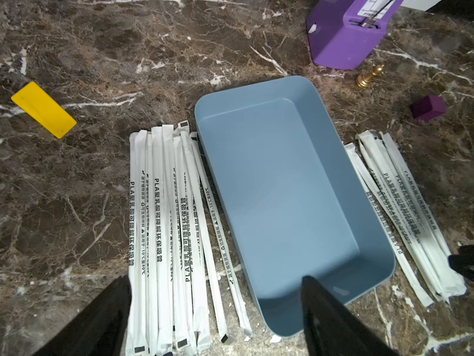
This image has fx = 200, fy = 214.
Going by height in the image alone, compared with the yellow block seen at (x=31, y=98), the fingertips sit lower.
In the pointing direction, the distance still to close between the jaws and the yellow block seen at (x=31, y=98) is 6.8 in.
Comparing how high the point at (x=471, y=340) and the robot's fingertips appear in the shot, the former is lower.
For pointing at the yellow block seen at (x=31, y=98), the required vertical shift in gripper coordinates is up.
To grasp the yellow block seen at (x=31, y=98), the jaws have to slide left.
